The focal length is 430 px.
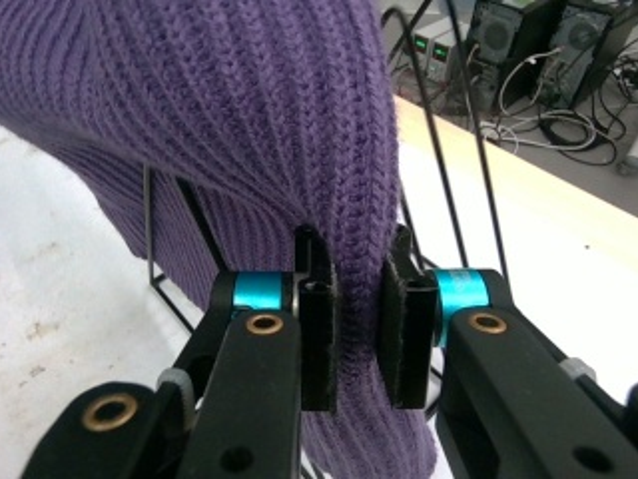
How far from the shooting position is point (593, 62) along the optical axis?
56.26 inches

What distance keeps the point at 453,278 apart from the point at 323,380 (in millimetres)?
34

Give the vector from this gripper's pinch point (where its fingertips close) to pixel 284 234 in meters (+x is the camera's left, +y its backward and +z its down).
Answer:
(0.015, -0.021, -0.010)

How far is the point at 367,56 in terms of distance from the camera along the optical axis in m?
0.083

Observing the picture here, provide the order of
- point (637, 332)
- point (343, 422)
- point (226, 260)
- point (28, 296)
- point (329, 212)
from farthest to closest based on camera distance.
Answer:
1. point (28, 296)
2. point (637, 332)
3. point (226, 260)
4. point (343, 422)
5. point (329, 212)

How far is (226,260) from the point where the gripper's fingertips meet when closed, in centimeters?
7.0

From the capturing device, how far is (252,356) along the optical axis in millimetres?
64

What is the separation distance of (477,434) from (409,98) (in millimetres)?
1685

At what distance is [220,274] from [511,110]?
1677mm

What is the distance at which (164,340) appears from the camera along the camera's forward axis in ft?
0.910

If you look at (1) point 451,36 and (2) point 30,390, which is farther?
(1) point 451,36

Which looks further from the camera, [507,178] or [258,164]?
[507,178]

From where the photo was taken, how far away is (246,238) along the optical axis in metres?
0.154

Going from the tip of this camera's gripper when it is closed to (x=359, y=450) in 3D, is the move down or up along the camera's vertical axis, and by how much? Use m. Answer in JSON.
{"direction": "down", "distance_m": 0.062}

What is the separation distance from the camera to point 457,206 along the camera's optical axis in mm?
358

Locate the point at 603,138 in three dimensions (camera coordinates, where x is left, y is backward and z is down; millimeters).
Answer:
(-923, -1438, -328)

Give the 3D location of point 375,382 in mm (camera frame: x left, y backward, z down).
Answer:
(-15, -119, 39)

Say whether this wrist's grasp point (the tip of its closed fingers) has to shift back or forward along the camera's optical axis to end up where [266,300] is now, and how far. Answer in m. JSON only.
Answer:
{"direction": "back", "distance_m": 0.027}

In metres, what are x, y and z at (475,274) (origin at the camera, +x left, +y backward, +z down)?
(-0.032, -0.089, 0.007)

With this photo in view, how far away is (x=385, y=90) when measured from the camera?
0.085 meters

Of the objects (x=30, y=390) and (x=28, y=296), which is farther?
(x=28, y=296)

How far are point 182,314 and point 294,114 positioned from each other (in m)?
0.232

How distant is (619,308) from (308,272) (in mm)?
285

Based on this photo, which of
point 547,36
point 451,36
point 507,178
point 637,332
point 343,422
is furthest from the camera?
point 451,36

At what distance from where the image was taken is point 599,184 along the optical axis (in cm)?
129.6

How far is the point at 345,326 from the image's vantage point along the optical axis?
105 millimetres

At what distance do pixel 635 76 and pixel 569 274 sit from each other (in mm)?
1772
